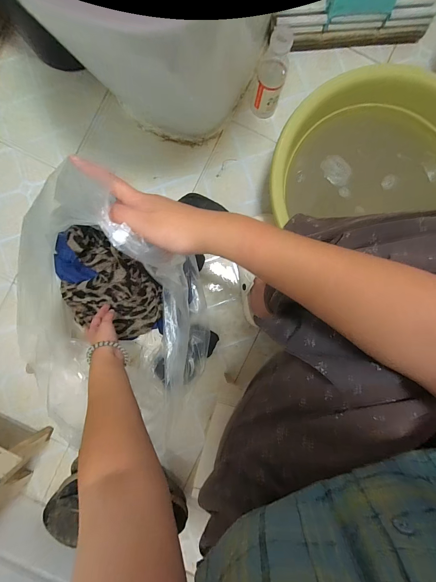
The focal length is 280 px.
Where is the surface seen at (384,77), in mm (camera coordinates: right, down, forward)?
(318, -408, 543)

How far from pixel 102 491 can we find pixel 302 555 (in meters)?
0.18

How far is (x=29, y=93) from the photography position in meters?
0.68

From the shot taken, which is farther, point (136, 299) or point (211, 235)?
point (136, 299)

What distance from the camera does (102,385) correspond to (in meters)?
0.42

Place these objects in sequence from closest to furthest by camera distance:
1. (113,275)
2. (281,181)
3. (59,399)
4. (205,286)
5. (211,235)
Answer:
1. (211,235)
2. (59,399)
3. (281,181)
4. (113,275)
5. (205,286)

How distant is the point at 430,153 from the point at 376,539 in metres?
0.74

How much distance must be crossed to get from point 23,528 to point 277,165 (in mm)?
971

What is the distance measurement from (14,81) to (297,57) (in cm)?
68.9

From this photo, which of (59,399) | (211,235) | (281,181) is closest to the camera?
(211,235)

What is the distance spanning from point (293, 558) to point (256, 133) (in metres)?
0.76

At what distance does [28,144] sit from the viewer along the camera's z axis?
2.295 ft

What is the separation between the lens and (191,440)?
2.305 ft

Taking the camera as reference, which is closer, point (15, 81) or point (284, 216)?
point (284, 216)

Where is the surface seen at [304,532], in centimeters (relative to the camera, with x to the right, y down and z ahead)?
(6.3, 17.7, 20.8)

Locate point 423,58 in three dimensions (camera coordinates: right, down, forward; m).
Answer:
(0.530, -0.600, 0.731)

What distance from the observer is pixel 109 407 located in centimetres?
37.9

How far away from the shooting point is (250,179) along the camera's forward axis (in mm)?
693

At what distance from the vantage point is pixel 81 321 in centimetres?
64.7

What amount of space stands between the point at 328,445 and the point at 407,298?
0.557ft

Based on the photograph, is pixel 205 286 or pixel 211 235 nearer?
pixel 211 235

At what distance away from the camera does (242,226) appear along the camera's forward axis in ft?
0.80

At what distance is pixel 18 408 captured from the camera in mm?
707
